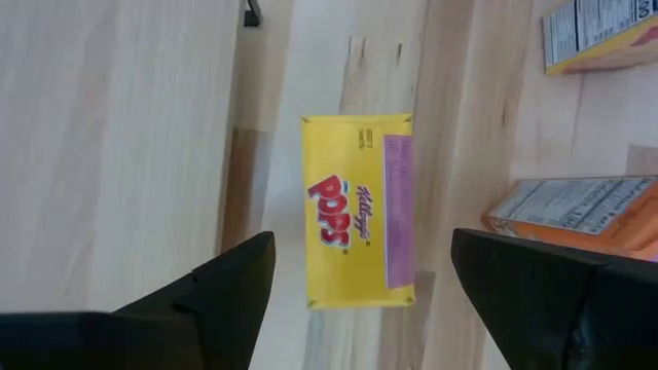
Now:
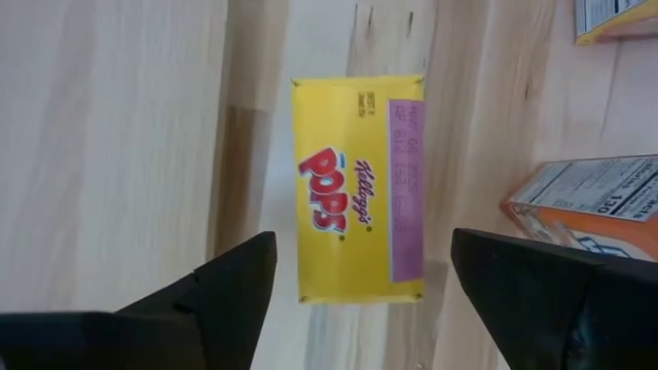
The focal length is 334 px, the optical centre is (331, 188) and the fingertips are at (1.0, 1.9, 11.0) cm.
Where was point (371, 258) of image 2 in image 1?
[370, 268]
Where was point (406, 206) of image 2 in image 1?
[399, 224]
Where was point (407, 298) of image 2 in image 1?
[400, 302]
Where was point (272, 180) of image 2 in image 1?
[273, 192]
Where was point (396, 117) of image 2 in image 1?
[390, 150]
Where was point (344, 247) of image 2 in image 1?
[347, 259]
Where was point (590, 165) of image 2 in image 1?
[558, 185]
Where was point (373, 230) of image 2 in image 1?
[371, 244]
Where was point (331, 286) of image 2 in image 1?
[335, 292]
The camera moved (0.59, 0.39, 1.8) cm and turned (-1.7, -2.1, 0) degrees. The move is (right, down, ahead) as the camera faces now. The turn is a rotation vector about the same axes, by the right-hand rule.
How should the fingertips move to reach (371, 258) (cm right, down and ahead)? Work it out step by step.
In image 1: (370, 268)
Lens distortion: small
With the camera's turn undone = (370, 268) rotated by (1.7, 2.1, 0) degrees = (382, 258)
Shift in x = 382 − 371 = 11 px
Pixels from centre = 382 − 331 = 51 px
Depth = (focal length × move right − pixels from centre × move ahead) ÷ shift = (334 × 0.59 − 51 × 1.8) ÷ 11 = (197.06 − 91.8) ÷ 11 = 105.26 ÷ 11 = 9.6 cm
Right of the camera = (x − centre x) × depth ÷ focal length = (371 − 331) × 9.6 ÷ 334 = 1.1 cm
Down from the camera = (y − centre y) × depth ÷ focal length = (258 − 188) × 9.6 ÷ 334 = 2.0 cm
From the fingertips = (right, down, depth) − fingertips = (1.1, 2.0, 9.6) − (1.0, 1.9, 11.0) = (0.1, 0.1, -1.4) cm
Would the fingertips close on that exact spot? yes
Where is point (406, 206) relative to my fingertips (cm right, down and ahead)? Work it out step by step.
In image 1: (399, 224)
Lens distortion: small
With the camera's turn undone = (399, 224) rotated by (1.7, 2.1, 0) degrees = (412, 214)
Shift in y = 214 − 206 = 8 px, too small to triangulate
Depth ≈ 9.9 cm
Right of the camera = (x − centre x) × depth ÷ focal length = (406 − 331) × 9.9 ÷ 334 = 2.2 cm
Down from the camera = (y − centre y) × depth ÷ focal length = (206 − 188) × 9.9 ÷ 334 = 0.5 cm
From the fingertips = (right, down, depth) − fingertips = (2.2, 0.5, 9.9) − (1.0, 1.9, 11.0) = (1.2, -1.4, -1.1) cm
Would the fingertips close on that exact spot? maybe
